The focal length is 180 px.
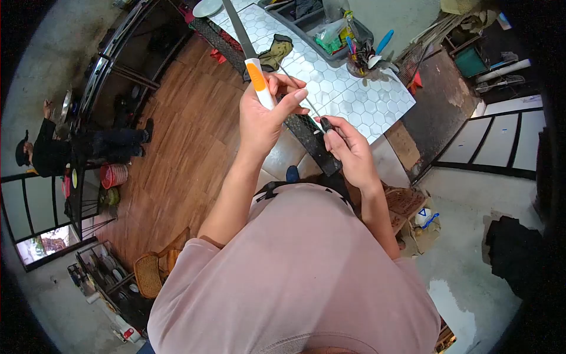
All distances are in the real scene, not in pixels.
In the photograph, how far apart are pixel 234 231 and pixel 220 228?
0.03 m

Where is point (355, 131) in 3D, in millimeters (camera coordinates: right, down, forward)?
(132, -68, 269)

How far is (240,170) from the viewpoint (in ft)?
0.89

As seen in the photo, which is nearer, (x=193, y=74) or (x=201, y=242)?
(x=201, y=242)

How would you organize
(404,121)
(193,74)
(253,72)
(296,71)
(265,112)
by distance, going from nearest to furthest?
1. (253,72)
2. (265,112)
3. (296,71)
4. (404,121)
5. (193,74)

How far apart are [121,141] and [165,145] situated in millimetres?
654

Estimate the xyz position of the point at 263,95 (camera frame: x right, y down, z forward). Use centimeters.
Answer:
(-1.5, -10.6, 23.1)

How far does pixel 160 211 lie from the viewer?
64.23 inches

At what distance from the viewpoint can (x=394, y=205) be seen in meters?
0.85

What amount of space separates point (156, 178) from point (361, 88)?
1894 millimetres

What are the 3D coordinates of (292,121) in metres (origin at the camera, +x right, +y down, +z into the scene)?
(0.077, -0.211, 0.712)

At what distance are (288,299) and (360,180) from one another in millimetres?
212

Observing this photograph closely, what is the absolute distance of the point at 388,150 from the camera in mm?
1267

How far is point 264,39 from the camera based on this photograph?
0.69 meters

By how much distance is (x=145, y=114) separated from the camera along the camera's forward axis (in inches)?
58.73

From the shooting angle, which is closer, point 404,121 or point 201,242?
point 201,242

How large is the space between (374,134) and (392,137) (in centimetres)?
83.6

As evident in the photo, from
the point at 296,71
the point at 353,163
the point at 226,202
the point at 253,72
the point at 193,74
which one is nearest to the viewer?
the point at 253,72

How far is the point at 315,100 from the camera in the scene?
69.1 centimetres

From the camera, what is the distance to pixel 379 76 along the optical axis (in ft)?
2.05

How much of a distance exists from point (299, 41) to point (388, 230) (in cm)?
81.7

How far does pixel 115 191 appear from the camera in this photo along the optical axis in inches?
62.36

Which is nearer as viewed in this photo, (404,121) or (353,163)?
(353,163)
